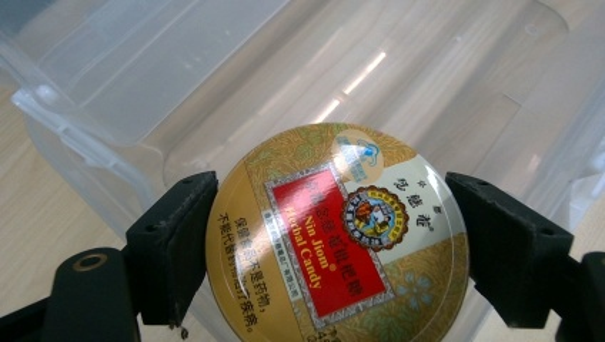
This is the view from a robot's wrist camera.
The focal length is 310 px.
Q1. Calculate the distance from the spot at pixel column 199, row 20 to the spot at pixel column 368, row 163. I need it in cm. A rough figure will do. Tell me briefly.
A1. ~24 centimetres

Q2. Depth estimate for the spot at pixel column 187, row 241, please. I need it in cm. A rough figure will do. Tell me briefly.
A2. Depth: 7 centimetres.

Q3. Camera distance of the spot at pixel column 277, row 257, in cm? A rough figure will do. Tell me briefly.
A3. That's 7 centimetres.

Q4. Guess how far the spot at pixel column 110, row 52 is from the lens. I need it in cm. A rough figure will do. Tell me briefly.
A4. 25 centimetres or so.

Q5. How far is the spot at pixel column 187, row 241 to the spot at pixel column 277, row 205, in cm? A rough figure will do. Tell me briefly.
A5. I get 2 centimetres.

